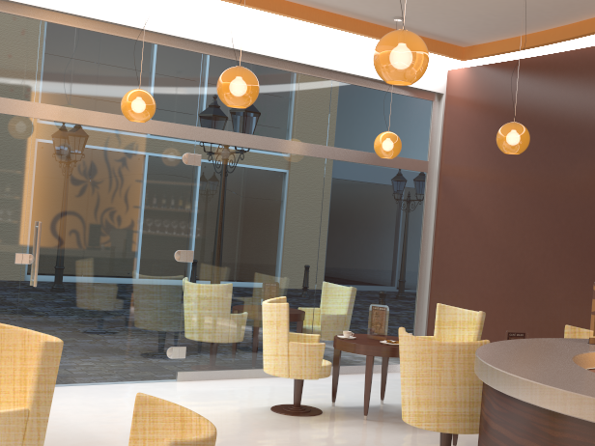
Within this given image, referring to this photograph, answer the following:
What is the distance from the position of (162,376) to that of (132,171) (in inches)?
82.8

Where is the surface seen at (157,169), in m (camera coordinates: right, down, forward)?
(-1.40, -0.54, 8.72)

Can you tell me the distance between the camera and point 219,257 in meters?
9.14

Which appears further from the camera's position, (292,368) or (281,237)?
(281,237)

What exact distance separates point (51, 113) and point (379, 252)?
13.6 ft

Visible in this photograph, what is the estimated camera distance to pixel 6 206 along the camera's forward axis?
795 centimetres

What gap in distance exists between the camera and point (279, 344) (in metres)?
7.60

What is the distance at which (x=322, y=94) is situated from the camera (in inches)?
384

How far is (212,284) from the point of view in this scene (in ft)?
29.8

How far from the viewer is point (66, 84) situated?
8.20 meters

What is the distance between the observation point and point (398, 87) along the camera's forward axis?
407 inches

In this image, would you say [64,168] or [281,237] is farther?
[281,237]

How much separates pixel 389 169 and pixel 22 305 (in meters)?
4.52

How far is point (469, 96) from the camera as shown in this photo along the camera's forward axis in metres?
10.3

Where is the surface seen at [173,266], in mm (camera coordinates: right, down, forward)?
(-1265, 450, 8852)

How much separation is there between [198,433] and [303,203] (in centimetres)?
675

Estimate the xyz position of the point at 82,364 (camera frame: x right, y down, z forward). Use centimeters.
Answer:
(-206, 136, 838)

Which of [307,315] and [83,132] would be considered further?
[307,315]

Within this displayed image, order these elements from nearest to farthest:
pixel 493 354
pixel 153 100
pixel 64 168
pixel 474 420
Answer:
pixel 493 354
pixel 474 420
pixel 153 100
pixel 64 168

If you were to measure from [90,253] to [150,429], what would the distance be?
5374 millimetres

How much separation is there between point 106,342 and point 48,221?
4.30 feet

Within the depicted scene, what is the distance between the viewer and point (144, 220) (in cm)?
866

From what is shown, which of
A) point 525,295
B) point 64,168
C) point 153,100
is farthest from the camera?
point 525,295
